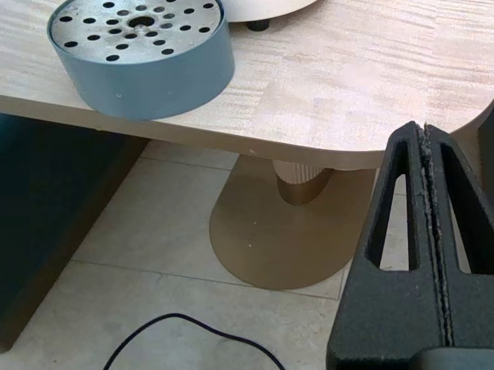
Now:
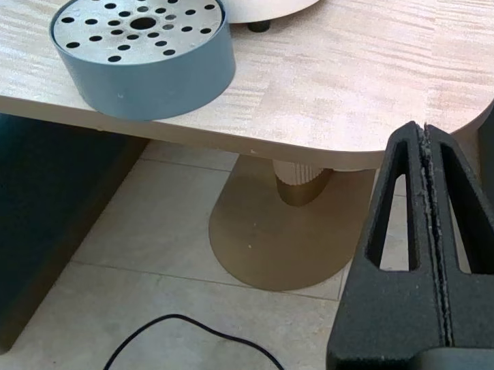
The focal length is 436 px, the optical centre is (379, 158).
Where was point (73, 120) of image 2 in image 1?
[71, 120]
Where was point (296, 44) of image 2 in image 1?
[296, 43]
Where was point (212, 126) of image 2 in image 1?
[211, 126]
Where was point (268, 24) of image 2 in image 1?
[267, 23]
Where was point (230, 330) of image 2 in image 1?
[231, 329]
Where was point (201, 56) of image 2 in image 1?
[200, 55]
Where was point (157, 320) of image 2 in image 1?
[158, 318]
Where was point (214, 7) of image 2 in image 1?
[213, 5]
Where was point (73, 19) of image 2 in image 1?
[71, 18]
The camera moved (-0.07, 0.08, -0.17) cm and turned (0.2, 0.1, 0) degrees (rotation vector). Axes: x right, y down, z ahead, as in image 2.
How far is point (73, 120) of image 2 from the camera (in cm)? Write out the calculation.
Same point in image 1: (71, 120)
Lens distortion: too large to triangulate
Estimated depth ≈ 32.2 cm
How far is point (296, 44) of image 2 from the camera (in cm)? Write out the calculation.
Same point in image 1: (296, 43)
Lens distortion: small
With the camera's turn undone = (296, 43) rotated by (-0.2, -0.1, 0) degrees = (295, 45)
Disparity in x = 295 - 296 = -1 px, too small to triangulate
Estimated depth ≈ 39.4 cm
